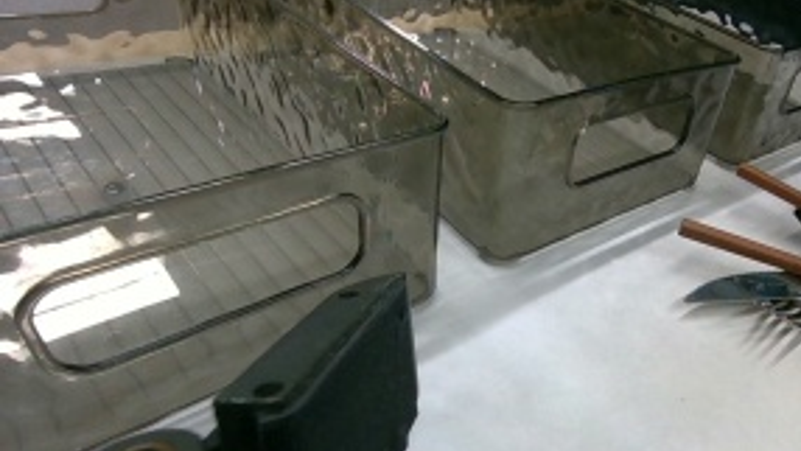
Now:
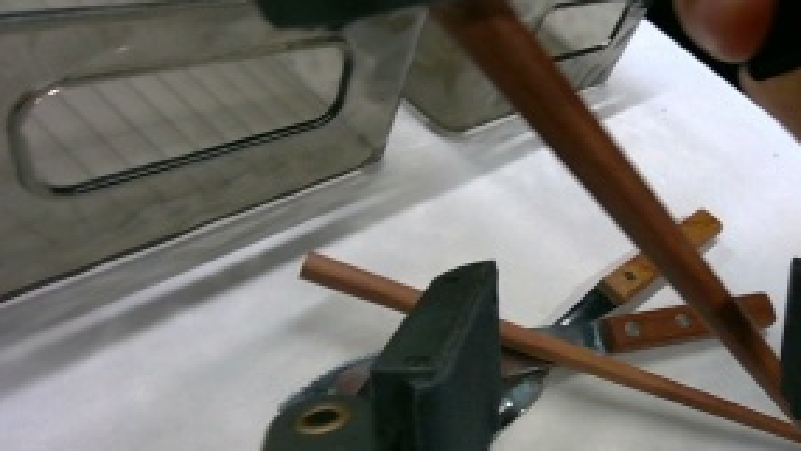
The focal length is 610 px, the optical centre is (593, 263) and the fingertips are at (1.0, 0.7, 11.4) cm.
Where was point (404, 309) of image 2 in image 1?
[749, 254]
